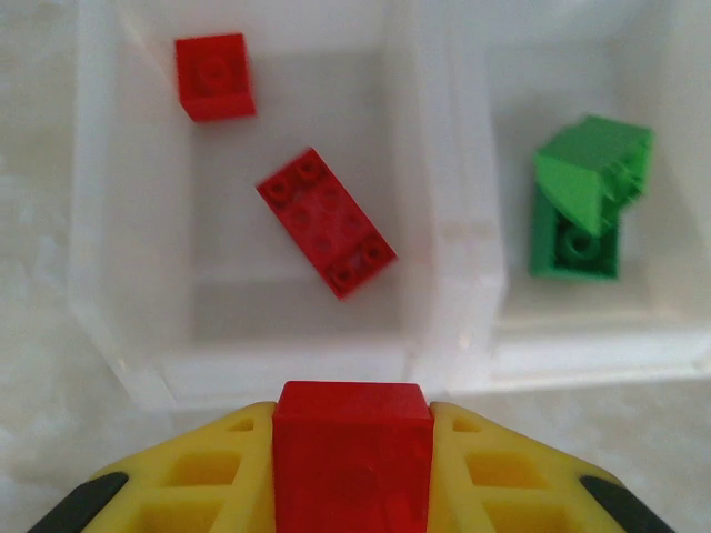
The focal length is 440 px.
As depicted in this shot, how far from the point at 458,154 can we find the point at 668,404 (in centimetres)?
16.9

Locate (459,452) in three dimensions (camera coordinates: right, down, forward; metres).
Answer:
(0.018, 0.030, 0.070)

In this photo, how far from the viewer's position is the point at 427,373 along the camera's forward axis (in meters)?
0.166

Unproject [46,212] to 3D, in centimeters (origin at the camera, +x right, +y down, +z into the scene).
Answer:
(-14.8, -2.8, 21.2)

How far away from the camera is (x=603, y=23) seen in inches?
8.41

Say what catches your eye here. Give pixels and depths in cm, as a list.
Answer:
- red lego [352, 455]: 7.9 cm

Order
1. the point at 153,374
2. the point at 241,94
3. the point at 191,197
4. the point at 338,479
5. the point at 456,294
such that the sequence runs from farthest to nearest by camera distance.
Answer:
the point at 191,197 → the point at 241,94 → the point at 153,374 → the point at 456,294 → the point at 338,479

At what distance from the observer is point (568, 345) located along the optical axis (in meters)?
0.163

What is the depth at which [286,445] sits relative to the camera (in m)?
0.079

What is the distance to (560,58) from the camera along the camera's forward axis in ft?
0.730

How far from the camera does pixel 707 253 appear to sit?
0.602 feet

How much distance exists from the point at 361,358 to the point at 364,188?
89mm

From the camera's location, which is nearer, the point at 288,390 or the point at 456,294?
the point at 288,390

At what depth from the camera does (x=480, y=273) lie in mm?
132

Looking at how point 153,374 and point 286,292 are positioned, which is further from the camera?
point 286,292

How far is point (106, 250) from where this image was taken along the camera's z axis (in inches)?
5.80

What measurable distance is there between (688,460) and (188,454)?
23.4 cm

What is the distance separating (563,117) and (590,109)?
0.015m
